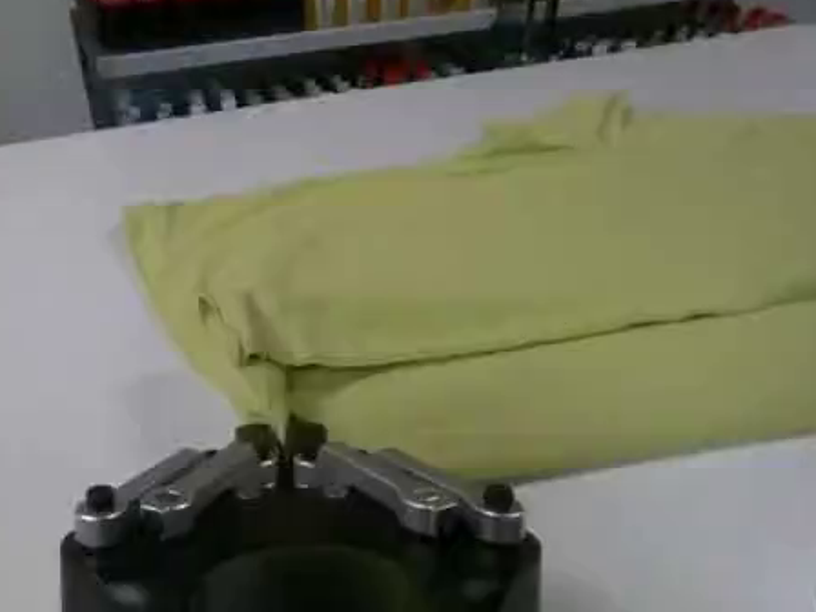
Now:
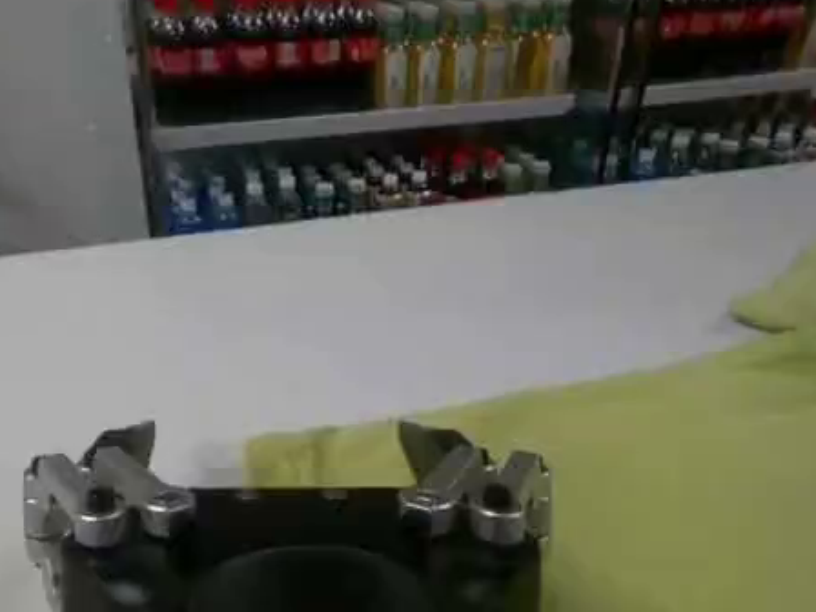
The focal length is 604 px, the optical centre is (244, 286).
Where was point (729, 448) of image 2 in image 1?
[436, 227]
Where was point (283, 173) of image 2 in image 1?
[225, 96]
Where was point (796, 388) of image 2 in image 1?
[504, 194]
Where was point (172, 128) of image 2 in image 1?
[115, 56]
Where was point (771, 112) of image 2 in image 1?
[688, 19]
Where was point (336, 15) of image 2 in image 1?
out of view
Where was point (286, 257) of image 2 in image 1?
[175, 140]
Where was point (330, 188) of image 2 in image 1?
hidden
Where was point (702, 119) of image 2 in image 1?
[623, 27]
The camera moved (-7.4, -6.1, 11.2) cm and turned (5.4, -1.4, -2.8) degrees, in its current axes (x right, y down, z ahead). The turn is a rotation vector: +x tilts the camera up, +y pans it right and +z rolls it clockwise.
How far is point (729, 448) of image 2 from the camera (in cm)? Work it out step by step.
In image 1: (436, 227)
Lens distortion: small
With the camera's turn undone = (436, 227) rotated by (-5.4, 1.4, 2.8) degrees = (453, 294)
Disparity in x = 453 - 729 = -276 px
Pixels from centre = 453 - 244 = 209 px
Depth = (focal length × move right - pixels from centre × move ahead) / disparity = (604 × (-7.4) - 209 × 11.2) / (-276) = (-4469.6 - 2340.8) / (-276) = -6810.4 / (-276) = 24.7 cm
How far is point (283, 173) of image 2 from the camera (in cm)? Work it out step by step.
In image 1: (225, 96)
Lens distortion: small
With the camera's turn undone = (225, 96) rotated by (-5.4, 1.4, 2.8) degrees = (248, 157)
Disparity in x = 248 - 283 = -35 px
Pixels from centre = 248 - 244 = 4 px
Depth = (focal length × move right - pixels from centre × move ahead) / disparity = (604 × (-7.4) - 4 × 11.2) / (-35) = (-4469.6 - 44.8) / (-35) = -4514.4 / (-35) = 129.0 cm
